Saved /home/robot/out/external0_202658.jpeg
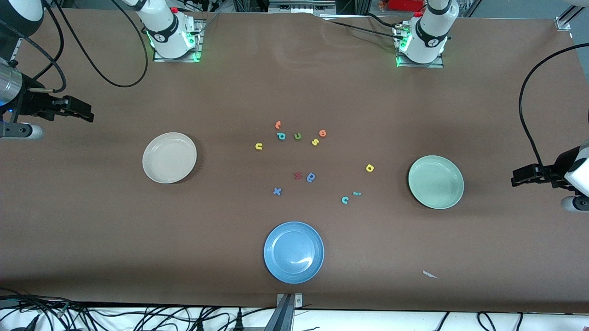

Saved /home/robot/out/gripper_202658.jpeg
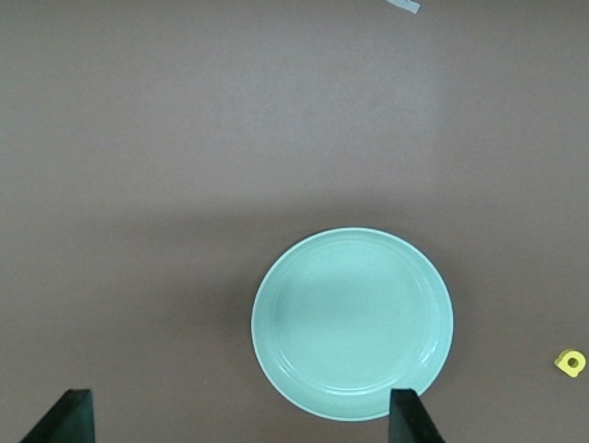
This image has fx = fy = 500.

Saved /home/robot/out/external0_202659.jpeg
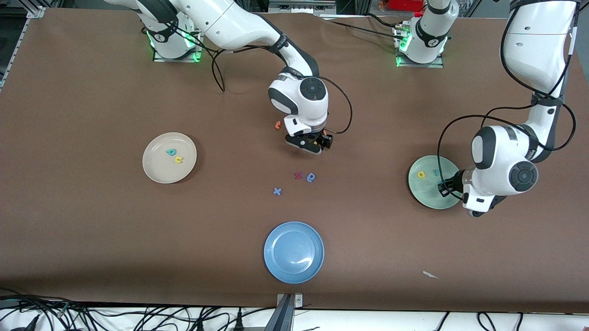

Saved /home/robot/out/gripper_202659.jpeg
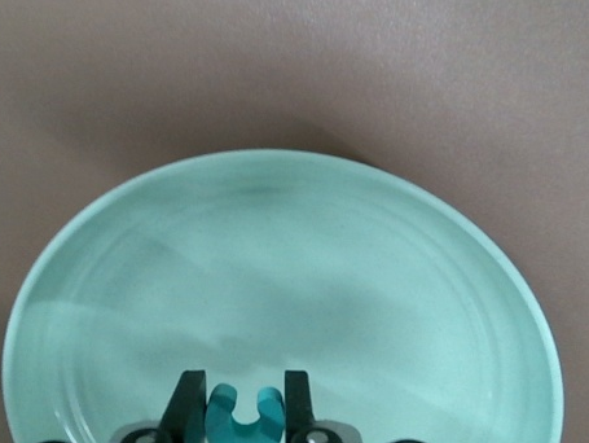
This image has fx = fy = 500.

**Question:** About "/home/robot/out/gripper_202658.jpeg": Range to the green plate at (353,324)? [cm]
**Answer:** 51.8 cm

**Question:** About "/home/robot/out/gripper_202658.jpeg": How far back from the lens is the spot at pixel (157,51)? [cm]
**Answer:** 48.3 cm

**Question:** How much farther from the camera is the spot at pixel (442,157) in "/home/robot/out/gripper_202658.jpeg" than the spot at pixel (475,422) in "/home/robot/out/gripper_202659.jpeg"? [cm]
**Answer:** 30.5 cm

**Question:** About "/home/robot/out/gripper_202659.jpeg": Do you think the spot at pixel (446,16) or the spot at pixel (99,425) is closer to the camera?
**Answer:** The spot at pixel (446,16)

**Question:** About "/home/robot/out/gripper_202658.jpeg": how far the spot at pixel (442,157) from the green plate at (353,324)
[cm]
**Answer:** 19.0 cm

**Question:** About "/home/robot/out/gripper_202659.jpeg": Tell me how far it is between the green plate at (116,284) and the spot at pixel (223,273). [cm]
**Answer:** 4.0 cm

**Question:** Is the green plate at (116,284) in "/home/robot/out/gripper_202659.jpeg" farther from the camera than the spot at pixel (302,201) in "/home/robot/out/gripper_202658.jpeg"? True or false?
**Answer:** False

